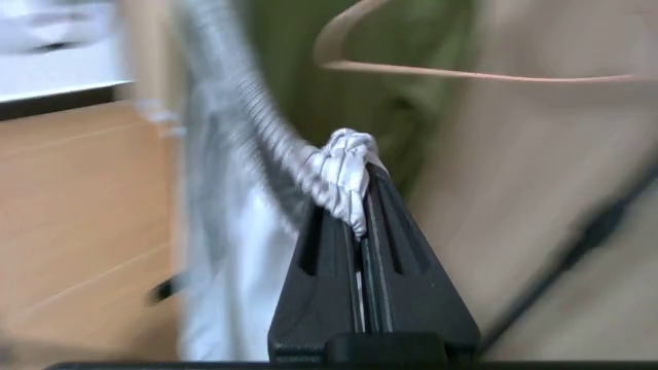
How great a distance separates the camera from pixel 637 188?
1.023ft

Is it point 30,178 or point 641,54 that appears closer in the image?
point 641,54

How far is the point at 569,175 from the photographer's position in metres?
0.553

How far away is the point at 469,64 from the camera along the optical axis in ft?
1.875

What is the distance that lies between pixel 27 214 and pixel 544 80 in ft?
4.907

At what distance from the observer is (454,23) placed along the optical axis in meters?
0.550

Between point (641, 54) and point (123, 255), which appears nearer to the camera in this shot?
point (641, 54)

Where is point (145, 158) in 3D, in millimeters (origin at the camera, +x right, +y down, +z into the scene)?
(-754, -115, 1372)

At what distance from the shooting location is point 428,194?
0.738m

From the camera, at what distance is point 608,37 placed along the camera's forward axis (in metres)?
0.446

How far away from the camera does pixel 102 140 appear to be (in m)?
1.418

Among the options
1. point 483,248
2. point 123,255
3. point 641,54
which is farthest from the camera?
point 123,255

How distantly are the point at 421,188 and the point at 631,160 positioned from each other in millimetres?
356

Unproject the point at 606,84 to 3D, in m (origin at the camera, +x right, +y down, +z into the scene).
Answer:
(0.400, -0.146, 0.471)

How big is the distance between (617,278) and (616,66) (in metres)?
0.370

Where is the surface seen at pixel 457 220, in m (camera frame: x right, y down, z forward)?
(0.283, 0.075, 0.726)

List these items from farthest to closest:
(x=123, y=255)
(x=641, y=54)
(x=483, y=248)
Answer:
(x=123, y=255) → (x=483, y=248) → (x=641, y=54)

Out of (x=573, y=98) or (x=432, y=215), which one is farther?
(x=432, y=215)

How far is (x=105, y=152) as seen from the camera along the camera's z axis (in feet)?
4.488

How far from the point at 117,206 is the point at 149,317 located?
18.25 inches

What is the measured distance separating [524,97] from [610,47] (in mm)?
119

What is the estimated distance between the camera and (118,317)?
91.2 centimetres

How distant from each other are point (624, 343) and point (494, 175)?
40.5cm
